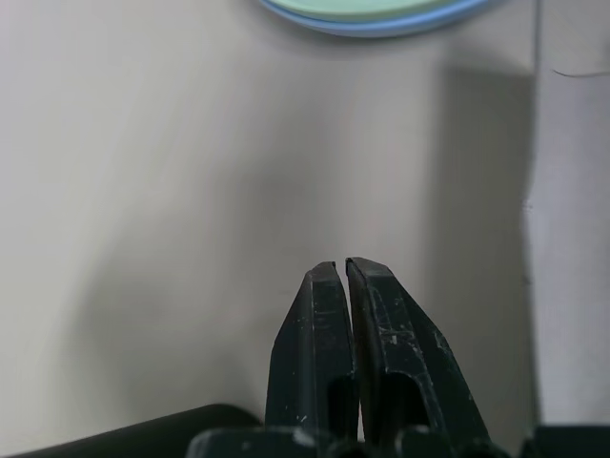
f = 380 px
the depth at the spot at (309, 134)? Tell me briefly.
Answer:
Along the camera's viewing axis, the spot at (309, 134) is 18.4 cm out.
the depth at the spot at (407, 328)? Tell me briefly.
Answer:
Along the camera's viewing axis, the spot at (407, 328) is 6.8 cm out.
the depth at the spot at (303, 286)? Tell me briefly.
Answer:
Along the camera's viewing axis, the spot at (303, 286) is 8.1 cm out.
